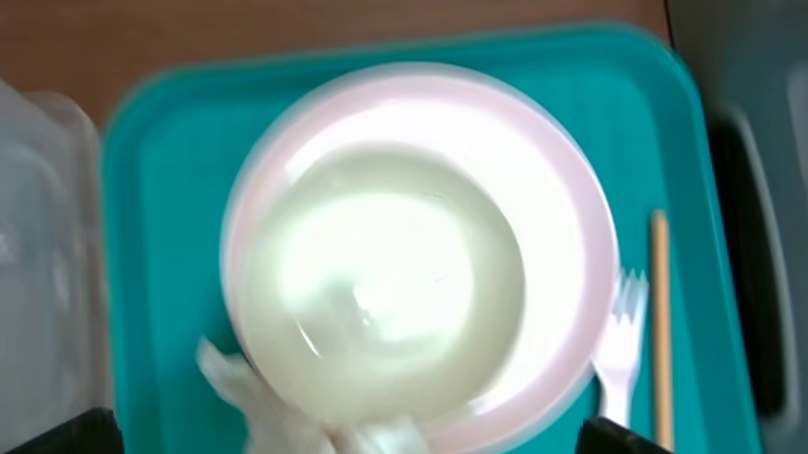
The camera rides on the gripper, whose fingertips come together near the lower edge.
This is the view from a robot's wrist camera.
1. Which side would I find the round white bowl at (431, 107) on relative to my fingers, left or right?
Right.
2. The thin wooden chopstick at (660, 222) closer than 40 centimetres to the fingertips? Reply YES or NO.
YES.
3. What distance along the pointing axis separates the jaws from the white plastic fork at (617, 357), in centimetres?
Roughly 12.1 centimetres.
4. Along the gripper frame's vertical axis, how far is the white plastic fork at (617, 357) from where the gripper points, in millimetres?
72 millimetres down.
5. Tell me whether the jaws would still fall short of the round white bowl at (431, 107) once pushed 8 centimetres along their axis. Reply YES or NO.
YES.
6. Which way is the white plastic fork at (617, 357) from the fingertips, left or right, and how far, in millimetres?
134 millimetres right.
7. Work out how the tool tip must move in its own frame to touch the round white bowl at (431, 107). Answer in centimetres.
4.0 centimetres right, then 3.9 centimetres up, then 17.2 centimetres forward.
